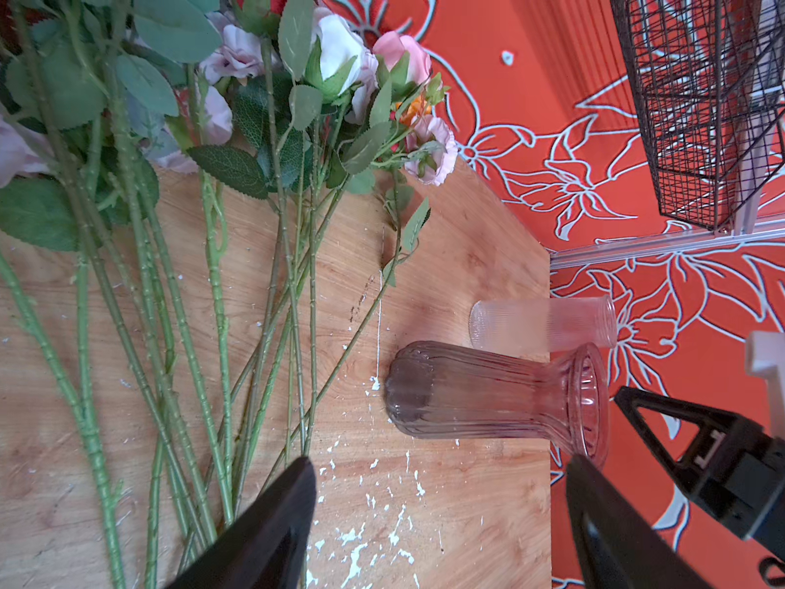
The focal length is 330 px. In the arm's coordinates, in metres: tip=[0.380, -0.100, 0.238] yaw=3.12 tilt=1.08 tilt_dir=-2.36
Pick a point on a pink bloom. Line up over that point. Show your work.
Pink bloom: at (432, 129)
Spot straight below the gripper: (435, 473)
Error right in the image ≈ 0.178 m
Error up in the image ≈ 0.270 m
Image right, in the arm's axes = (cos(yaw), sin(yaw)) = (cos(3.12), sin(3.12)) = (-1.000, 0.022)
Image up, in the arm's axes = (-sin(yaw), cos(yaw)) = (-0.022, -1.000)
Move = error right × image right + error up × image up = 0.178 × (-1.000, 0.022) + 0.270 × (-0.022, -1.000) = (-0.184, -0.266) m
Target = tip + move = (0.380, -0.100) + (-0.184, -0.266) = (0.196, -0.366) m
Length of the move = √((-0.184)² + (-0.266)²) = 0.323 m
Lined up before the move (within 0.02 m)? 0.323 ≥ 0.02, so no
